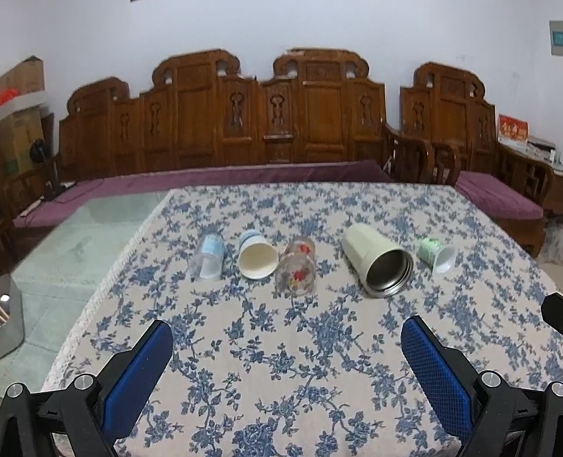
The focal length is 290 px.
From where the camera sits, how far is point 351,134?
147.0 cm

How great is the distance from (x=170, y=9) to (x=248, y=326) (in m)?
1.770

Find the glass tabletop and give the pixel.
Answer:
[71,250]

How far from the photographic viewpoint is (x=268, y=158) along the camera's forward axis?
1515mm

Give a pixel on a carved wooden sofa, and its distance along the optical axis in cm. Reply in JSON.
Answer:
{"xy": [270, 125], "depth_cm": 147.2}

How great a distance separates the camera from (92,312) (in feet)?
1.355

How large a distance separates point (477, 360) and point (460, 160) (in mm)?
889

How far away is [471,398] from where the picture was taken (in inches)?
2.24

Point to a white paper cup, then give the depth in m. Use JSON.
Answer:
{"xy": [257, 255], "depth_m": 0.488}

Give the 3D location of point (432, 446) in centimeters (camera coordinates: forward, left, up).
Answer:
(21.5, -16.9, -24.3)

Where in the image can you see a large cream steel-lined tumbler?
(377,259)

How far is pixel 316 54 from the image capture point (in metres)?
1.336

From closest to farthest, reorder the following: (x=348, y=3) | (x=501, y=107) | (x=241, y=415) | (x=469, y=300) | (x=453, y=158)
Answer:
1. (x=241, y=415)
2. (x=469, y=300)
3. (x=453, y=158)
4. (x=348, y=3)
5. (x=501, y=107)

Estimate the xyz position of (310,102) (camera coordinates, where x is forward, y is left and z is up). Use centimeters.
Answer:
(143.2, -15.3, 68.6)

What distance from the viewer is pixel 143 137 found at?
149.3 cm

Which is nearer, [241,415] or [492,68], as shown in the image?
[241,415]

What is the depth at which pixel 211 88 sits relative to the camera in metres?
1.414

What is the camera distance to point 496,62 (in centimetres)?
124.0

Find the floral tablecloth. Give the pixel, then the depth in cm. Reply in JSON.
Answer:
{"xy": [289, 370], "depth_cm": 33.1}

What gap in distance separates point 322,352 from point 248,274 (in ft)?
0.646

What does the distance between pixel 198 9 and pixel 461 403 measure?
1.839 metres

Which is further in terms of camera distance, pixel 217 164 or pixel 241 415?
pixel 217 164

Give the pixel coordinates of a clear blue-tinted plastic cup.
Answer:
(209, 257)
